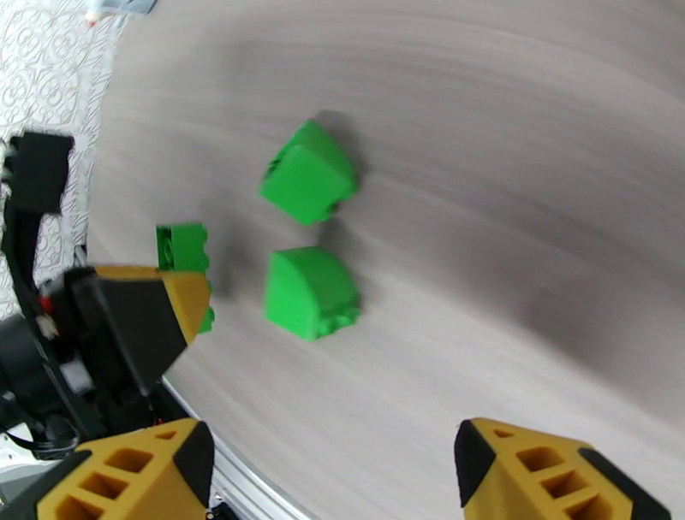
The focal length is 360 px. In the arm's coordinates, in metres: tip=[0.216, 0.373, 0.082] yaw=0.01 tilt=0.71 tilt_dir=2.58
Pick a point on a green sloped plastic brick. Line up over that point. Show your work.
Green sloped plastic brick: pixel (310, 175)
Spot straight below the gripper: (441, 362)
Offset right in the picture ≈ -0.049 m
Offset up in the picture ≈ 0.078 m
Picture right, in the arm's axes = (cos(yaw), sin(yaw)) = (cos(0.01), sin(0.01)) = (1.000, 0.010)
Picture up, in the arm's axes = (-sin(yaw), cos(yaw)) = (-0.010, 1.000)
Move = offset right × picture right + offset up × picture up = -0.049 × (1.000, 0.010) + 0.078 × (-0.010, 1.000) = (-0.050, 0.078) m
New position = tip + move = (0.216, 0.373) + (-0.050, 0.078) = (0.166, 0.451) m
Length of the move = √((-0.050)² + 0.078²) = 0.093 m
Lined up to begin with (within 0.02 m)? 0.093 ≥ 0.02, so no
